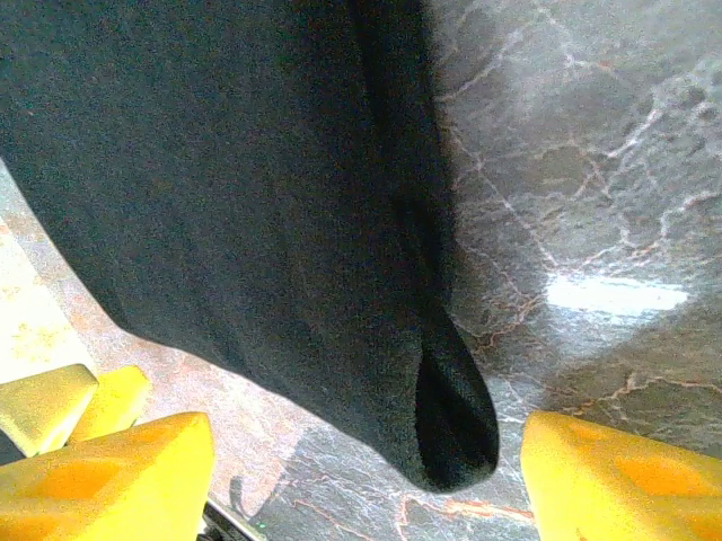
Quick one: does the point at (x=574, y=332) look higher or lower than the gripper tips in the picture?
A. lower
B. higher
B
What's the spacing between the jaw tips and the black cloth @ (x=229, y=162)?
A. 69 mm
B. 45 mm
A
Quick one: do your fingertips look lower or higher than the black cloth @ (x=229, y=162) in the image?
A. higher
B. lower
B
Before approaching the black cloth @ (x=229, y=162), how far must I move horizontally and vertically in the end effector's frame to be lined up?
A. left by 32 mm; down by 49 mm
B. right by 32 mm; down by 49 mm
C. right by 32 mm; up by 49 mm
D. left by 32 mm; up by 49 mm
D
